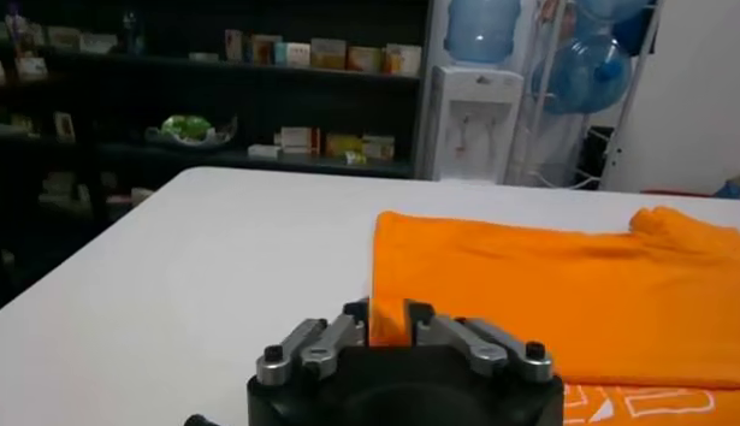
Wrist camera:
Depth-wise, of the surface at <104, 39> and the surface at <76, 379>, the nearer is the surface at <76, 379>.
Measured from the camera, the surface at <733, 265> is 408 mm away.
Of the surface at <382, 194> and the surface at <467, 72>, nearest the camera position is the surface at <382, 194>.
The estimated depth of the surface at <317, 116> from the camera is 1857 mm.
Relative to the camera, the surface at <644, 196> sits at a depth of 594 mm.
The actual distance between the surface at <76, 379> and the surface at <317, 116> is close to 1708 mm.
